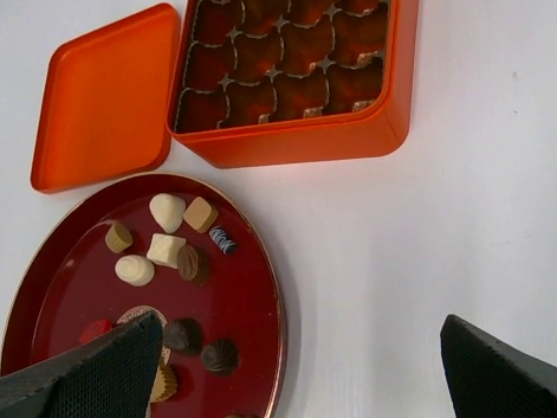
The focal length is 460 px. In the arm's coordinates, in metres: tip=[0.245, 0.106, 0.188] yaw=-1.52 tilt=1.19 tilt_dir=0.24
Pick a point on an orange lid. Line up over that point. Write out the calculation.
Orange lid: pixel (102, 128)
Where the gripper would land: (419, 364)
Offset right in the image: about -0.317 m
Offset up in the image: about 0.251 m
Image right, in the arm's axes = (cos(yaw), sin(yaw)) = (cos(-1.52), sin(-1.52)) = (0.051, -0.999)
Image up, in the arm's axes = (-sin(yaw), cos(yaw)) = (0.999, 0.051)
Move = offset right * image right + offset up * image up = -0.317 * (0.051, -0.999) + 0.251 * (0.999, 0.051) = (0.235, 0.329) m
New position = tip + move = (0.245, 0.106) + (0.235, 0.329) = (0.480, 0.435) m
Distance to move = sqrt(0.235^2 + 0.329^2) = 0.404 m
Lined up before the move (within 0.02 m)? 0.404 >= 0.02, so no
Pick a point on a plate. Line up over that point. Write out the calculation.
Plate: pixel (71, 288)
Where the gripper would land: (419, 364)
Offset right in the image: about -0.332 m
Offset up in the image: about 0.080 m
Image right, in the arm's axes = (cos(yaw), sin(yaw)) = (cos(-1.52), sin(-1.52)) = (0.051, -0.999)
Image up, in the arm's axes = (-sin(yaw), cos(yaw)) = (0.999, 0.051)
Move = offset right * image right + offset up * image up = -0.332 * (0.051, -0.999) + 0.080 * (0.999, 0.051) = (0.063, 0.336) m
New position = tip + move = (0.245, 0.106) + (0.063, 0.336) = (0.308, 0.442) m
Distance to move = sqrt(0.063^2 + 0.336^2) = 0.342 m
Lined up before the move (within 0.02 m)? 0.342 >= 0.02, so no
